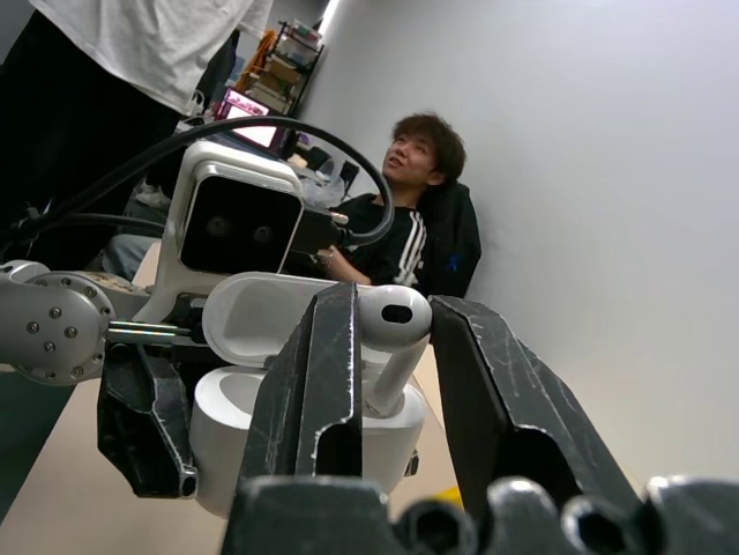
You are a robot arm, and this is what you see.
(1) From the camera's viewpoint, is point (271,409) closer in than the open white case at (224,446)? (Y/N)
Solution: Y.
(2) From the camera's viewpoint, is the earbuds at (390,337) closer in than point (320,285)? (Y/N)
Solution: Y.
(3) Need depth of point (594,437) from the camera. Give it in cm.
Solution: 6.1 cm.
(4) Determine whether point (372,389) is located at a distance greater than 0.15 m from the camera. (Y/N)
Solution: N.
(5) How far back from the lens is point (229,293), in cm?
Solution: 14.7 cm.
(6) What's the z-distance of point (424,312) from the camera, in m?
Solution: 0.096 m.
